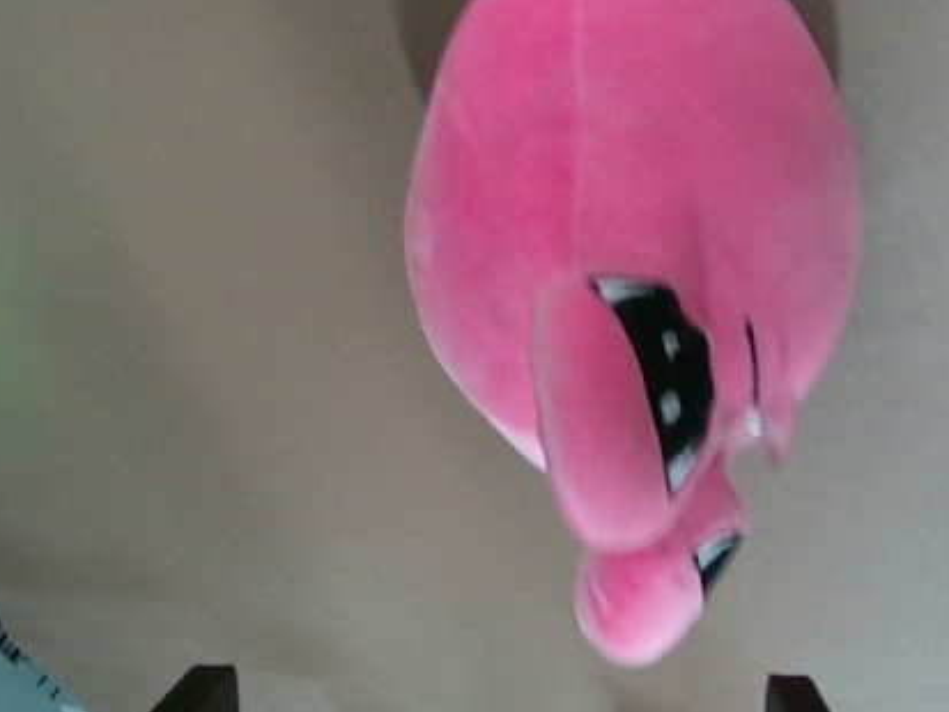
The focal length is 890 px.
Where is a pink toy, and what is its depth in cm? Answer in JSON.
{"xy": [630, 230], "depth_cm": 21.3}
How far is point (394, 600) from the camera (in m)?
0.61
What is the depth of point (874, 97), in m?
0.30
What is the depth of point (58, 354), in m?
0.51
